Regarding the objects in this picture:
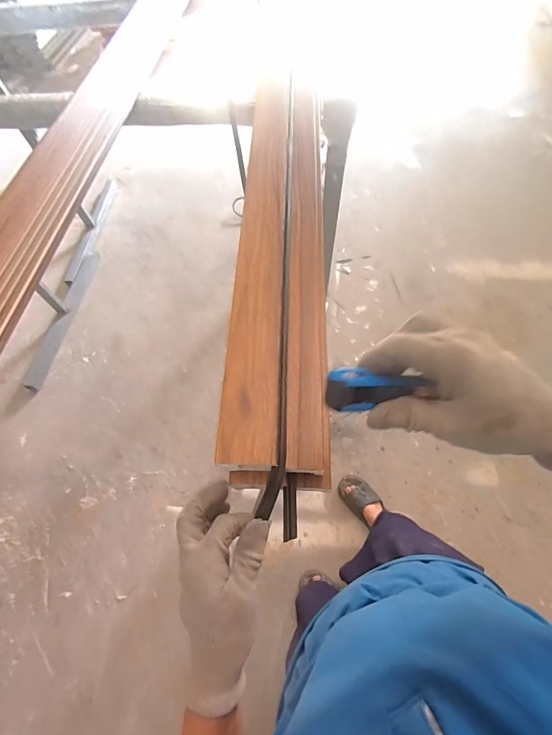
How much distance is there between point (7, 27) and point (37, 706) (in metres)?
2.056

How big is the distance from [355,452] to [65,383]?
1249mm

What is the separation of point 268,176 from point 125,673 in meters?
1.444

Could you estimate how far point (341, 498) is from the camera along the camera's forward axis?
49.32 inches

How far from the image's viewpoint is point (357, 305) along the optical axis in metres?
1.657

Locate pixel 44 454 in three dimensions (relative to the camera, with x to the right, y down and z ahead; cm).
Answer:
(-91.9, 34.5, 141.7)

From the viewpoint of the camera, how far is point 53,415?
4.890 feet

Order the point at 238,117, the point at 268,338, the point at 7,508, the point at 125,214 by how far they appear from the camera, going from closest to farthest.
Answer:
1. the point at 268,338
2. the point at 238,117
3. the point at 7,508
4. the point at 125,214

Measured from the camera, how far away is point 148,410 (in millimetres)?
1481

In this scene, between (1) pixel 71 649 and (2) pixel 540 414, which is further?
(1) pixel 71 649

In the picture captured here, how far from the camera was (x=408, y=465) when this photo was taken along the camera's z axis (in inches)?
51.54

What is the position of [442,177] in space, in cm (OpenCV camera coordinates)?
(93.1, -106.3, 199.6)

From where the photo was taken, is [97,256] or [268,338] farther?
[97,256]

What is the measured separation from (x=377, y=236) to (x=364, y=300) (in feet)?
1.255

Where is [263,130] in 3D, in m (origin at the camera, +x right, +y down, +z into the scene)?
(-0.019, -0.361, 0.545)

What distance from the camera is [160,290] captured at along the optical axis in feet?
5.812

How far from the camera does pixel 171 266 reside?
1823 millimetres

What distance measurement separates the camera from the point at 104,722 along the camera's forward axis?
1051 millimetres

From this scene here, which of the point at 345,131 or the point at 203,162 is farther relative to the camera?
the point at 203,162

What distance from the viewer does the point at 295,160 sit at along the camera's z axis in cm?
53.6

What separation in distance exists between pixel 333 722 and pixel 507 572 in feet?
3.967

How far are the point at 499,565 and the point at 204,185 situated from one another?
7.218 feet

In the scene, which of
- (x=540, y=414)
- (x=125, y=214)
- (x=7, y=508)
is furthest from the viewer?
(x=125, y=214)
